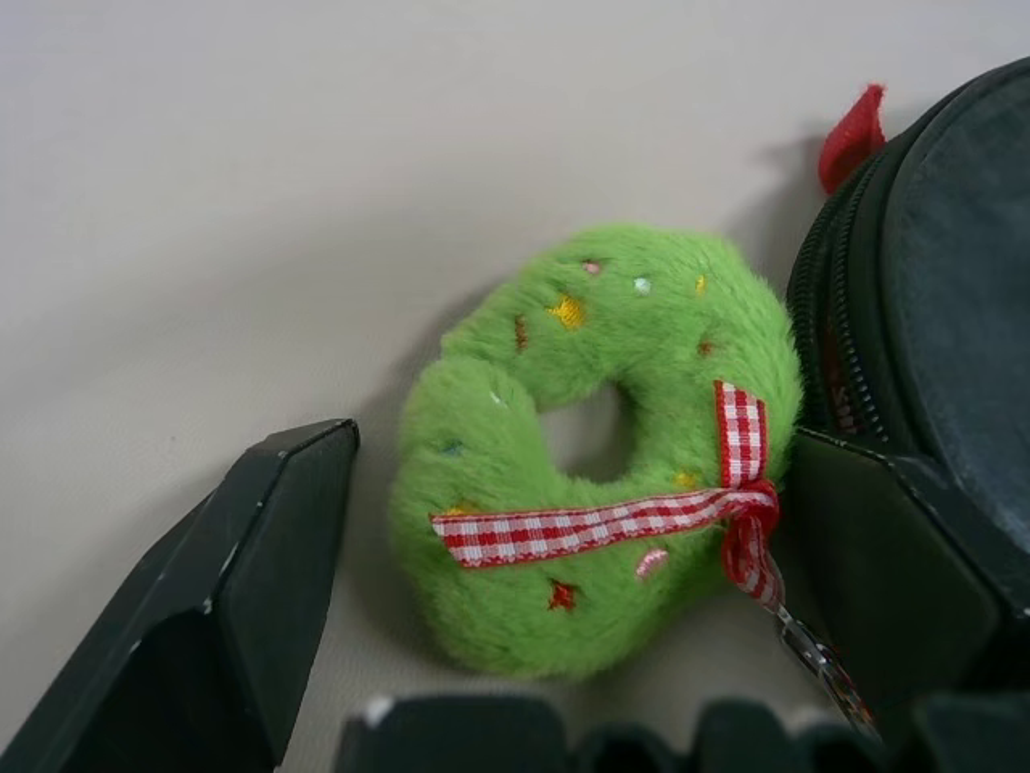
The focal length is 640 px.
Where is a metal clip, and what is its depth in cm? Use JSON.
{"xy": [799, 640], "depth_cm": 9.1}
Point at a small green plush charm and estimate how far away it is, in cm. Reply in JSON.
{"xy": [544, 572], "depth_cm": 8.3}
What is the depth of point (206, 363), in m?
0.108
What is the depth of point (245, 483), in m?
0.071
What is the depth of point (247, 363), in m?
0.109
